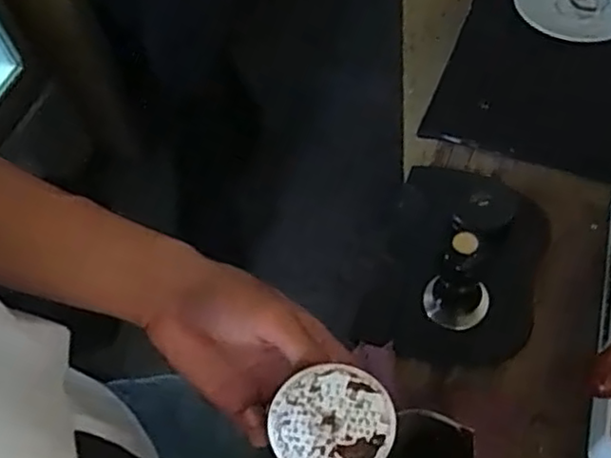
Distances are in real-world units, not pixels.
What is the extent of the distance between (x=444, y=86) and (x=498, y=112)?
10.0cm

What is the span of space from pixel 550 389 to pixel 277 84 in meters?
1.204

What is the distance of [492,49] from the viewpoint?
1.027 metres

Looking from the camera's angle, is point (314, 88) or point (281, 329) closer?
point (281, 329)

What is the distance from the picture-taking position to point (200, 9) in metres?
1.523

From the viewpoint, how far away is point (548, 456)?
48.6 cm

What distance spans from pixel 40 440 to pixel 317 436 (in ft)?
0.427

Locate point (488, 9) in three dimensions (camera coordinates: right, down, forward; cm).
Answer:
(27.4, -32.9, 96.3)

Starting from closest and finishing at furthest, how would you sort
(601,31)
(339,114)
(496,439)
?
(496,439) < (601,31) < (339,114)

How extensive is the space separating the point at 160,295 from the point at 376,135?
1224 mm

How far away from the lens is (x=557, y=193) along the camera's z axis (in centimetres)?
63.7

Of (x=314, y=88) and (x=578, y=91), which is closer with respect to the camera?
(x=578, y=91)

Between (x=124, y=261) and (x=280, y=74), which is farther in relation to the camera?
(x=280, y=74)

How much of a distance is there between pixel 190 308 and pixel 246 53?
126.8cm

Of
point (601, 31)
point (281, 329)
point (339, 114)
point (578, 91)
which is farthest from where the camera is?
point (339, 114)

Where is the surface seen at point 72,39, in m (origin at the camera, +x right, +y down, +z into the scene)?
(-0.481, -0.397, 1.458)

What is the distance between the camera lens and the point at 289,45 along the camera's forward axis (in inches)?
61.14

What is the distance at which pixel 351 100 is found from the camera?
159.5 centimetres

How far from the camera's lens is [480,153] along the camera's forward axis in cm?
67.9

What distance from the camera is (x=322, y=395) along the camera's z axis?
347mm

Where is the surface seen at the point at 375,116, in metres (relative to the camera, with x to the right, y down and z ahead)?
(0.168, -0.265, 1.553)

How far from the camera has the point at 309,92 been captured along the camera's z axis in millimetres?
1588

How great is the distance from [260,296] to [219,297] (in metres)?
0.023
